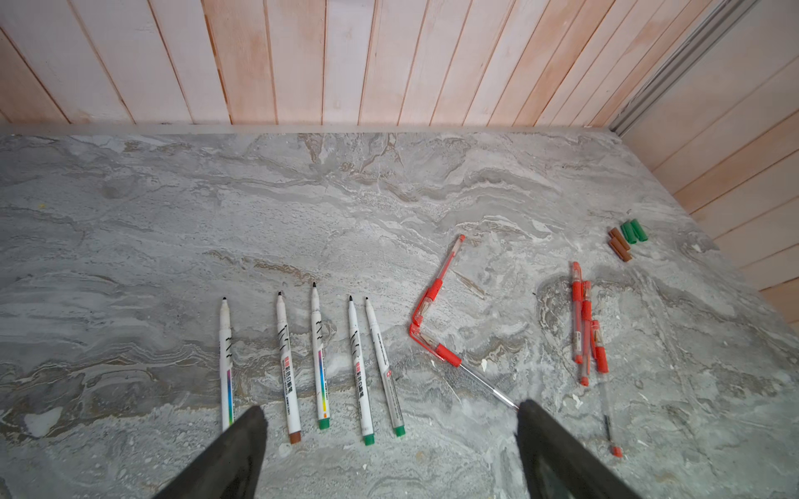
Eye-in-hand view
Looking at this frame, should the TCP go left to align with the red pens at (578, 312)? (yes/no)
No.
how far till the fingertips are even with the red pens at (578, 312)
Close to 244 millimeters.
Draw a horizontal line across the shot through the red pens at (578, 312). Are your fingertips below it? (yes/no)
Yes.
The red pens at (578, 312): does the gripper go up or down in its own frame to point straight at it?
Move down.
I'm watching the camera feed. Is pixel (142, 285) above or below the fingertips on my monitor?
Pixel (142, 285) appears above the fingertips in the photo.
